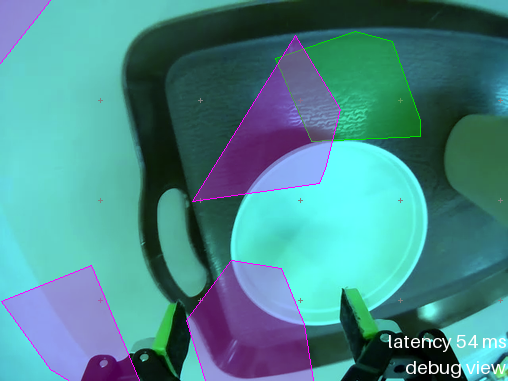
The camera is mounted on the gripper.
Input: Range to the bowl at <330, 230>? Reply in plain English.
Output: About 0.191 meters from the camera.
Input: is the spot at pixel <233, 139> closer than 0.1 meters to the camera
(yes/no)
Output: no
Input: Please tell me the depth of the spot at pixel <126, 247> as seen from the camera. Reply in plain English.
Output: 0.201 meters, roughly.
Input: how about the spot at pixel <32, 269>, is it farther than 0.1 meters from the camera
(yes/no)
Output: yes
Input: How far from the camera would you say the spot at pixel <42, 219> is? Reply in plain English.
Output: About 0.187 meters.
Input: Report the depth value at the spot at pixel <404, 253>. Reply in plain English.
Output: It's 0.173 meters away.
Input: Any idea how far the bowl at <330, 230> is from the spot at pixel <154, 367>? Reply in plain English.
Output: Just about 0.144 meters.
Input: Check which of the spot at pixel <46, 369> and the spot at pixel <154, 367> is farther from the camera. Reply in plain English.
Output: The spot at pixel <46, 369> is more distant.
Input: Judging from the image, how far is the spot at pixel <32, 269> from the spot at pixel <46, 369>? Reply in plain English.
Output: Approximately 0.180 meters.
